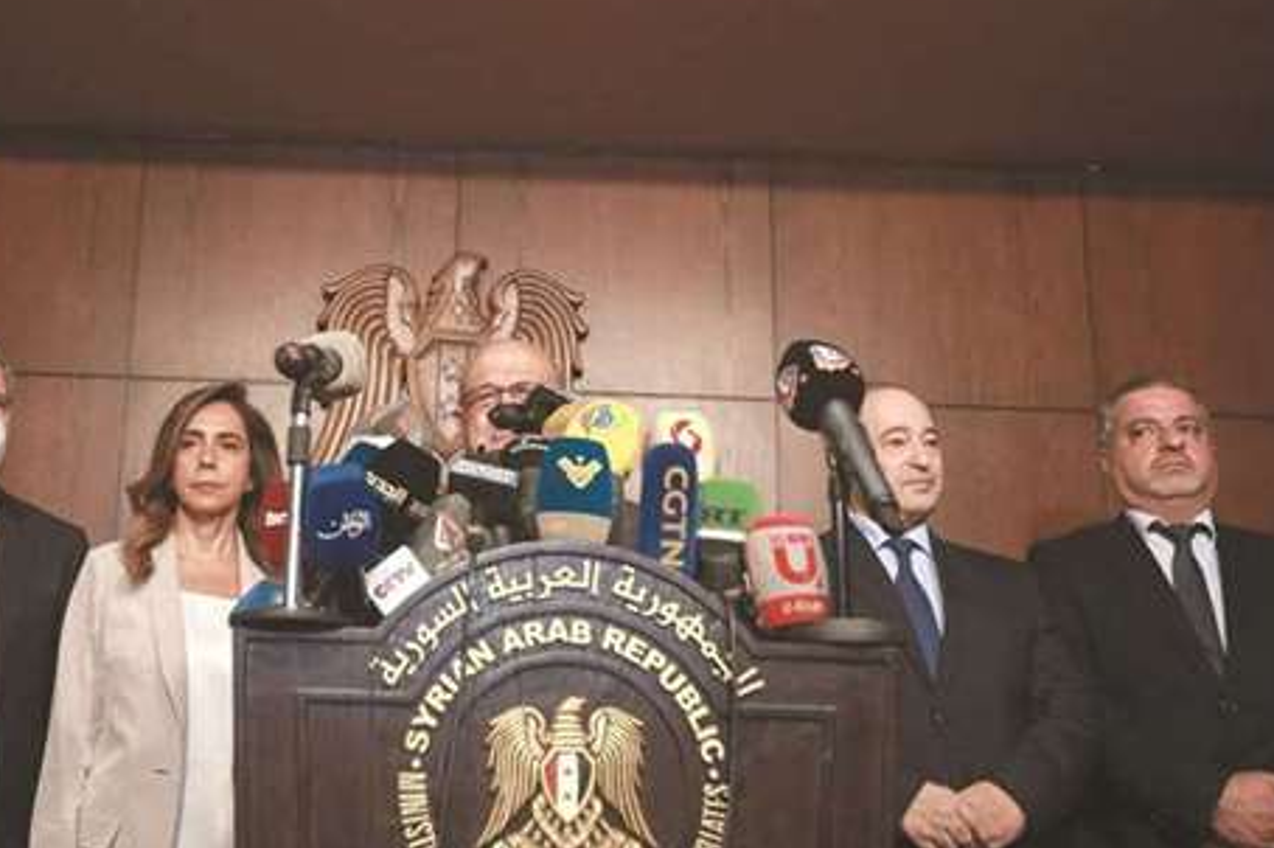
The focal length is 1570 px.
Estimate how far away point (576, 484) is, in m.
1.969
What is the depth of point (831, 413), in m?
2.105
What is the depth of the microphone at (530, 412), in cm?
227.0
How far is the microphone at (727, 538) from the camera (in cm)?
218.6
